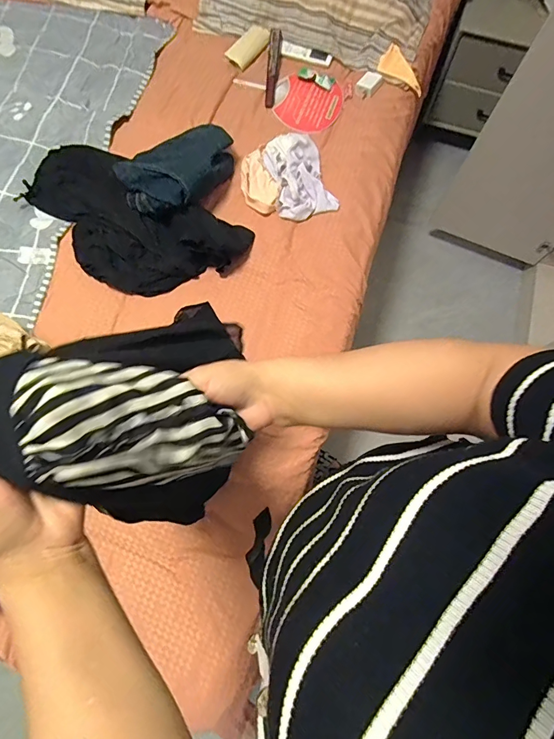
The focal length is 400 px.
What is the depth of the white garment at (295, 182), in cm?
103.0
